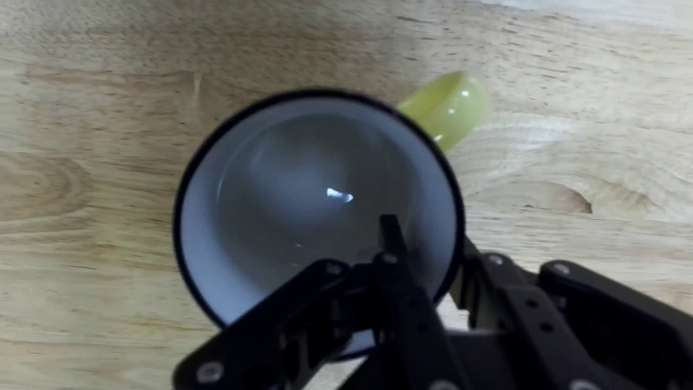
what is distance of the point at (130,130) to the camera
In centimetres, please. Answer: It's roughly 20.8 cm from the lens.
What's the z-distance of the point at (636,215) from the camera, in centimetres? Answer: I'd say 23.1 cm.
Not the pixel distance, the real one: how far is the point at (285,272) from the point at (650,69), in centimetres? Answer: That's roughly 22.0 cm.
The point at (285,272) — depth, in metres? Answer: It's about 0.186 m away.
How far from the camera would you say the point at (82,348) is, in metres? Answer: Roughly 0.233 m from the viewpoint.
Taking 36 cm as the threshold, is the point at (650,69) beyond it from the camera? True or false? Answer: false
